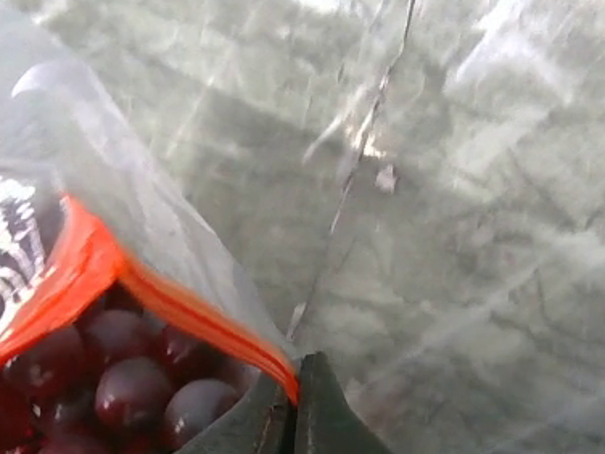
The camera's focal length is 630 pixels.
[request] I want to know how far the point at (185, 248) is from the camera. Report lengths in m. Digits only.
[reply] 0.182
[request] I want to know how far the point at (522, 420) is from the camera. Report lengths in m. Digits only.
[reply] 0.136
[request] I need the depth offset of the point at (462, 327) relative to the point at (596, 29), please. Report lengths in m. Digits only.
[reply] 0.026
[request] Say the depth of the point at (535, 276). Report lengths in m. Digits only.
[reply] 0.128
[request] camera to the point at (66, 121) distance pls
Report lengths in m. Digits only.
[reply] 0.205
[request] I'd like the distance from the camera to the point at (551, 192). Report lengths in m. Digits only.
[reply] 0.124
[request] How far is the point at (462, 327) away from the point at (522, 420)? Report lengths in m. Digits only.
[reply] 0.025
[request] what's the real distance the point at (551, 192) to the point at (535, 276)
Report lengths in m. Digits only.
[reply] 0.018
